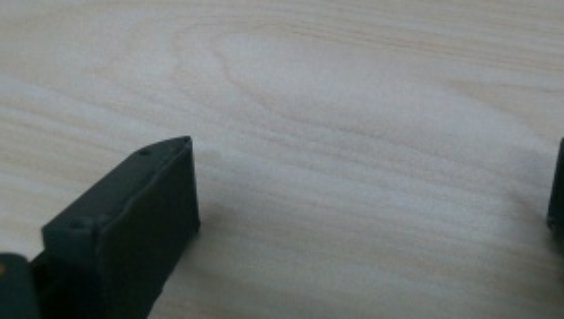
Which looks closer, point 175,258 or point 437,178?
point 175,258

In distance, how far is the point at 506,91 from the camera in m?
0.113

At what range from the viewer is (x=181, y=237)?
86mm

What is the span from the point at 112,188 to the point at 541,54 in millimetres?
118

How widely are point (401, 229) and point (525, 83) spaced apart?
0.057m

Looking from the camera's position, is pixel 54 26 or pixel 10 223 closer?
pixel 10 223

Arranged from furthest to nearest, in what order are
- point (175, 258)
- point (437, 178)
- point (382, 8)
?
point (382, 8) > point (437, 178) > point (175, 258)

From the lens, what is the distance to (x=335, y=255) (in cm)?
10.2

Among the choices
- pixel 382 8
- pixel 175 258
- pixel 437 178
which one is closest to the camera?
pixel 175 258

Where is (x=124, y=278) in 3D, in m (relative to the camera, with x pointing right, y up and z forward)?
(-0.023, -0.018, 0.068)

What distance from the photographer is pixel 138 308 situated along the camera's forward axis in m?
0.073

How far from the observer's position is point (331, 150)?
4.43 inches

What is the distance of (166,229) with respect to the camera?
7.9cm

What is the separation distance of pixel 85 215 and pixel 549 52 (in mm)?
125

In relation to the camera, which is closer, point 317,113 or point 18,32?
point 317,113

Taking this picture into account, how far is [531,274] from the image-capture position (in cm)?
9.5

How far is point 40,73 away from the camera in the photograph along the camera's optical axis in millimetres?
133

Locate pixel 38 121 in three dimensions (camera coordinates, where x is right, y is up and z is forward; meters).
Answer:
(-0.067, 0.011, 0.127)

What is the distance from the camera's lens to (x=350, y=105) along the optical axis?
11.7 cm

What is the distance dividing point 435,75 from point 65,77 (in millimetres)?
108

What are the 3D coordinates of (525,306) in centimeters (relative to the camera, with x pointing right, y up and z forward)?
(5.5, -3.3, 9.3)

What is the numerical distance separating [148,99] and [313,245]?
63 mm

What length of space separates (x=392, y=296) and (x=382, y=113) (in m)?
0.047
